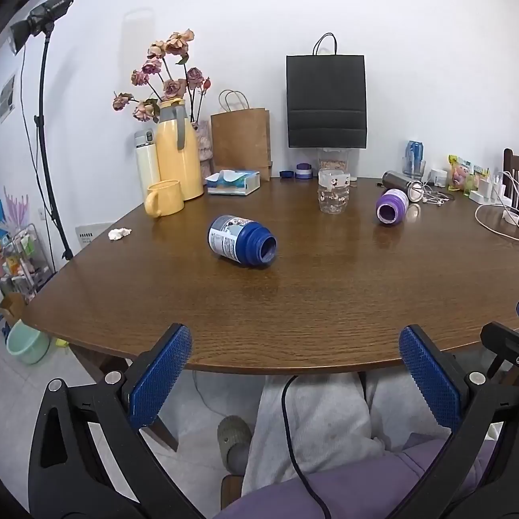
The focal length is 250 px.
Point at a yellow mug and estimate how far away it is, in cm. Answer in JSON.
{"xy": [163, 198], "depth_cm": 54.4}
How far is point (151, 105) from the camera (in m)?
0.597
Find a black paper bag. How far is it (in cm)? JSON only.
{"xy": [326, 102], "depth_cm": 65.9}
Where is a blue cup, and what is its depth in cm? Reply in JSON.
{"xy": [242, 244], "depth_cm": 32.4}
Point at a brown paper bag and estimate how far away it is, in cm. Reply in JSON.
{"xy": [241, 140], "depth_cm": 78.0}
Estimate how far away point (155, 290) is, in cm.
30.6
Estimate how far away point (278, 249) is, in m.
0.401
